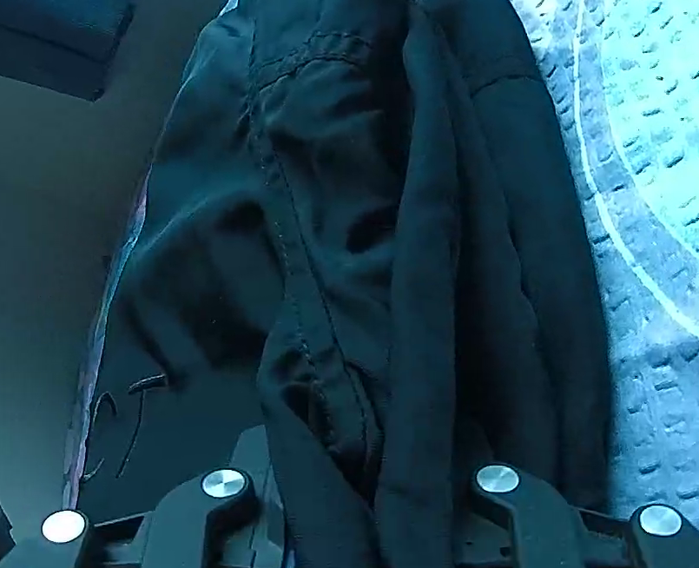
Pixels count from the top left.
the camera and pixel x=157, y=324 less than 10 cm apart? No
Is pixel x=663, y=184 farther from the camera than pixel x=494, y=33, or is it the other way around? Pixel x=494, y=33
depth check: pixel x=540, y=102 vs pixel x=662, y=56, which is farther Pixel x=540, y=102
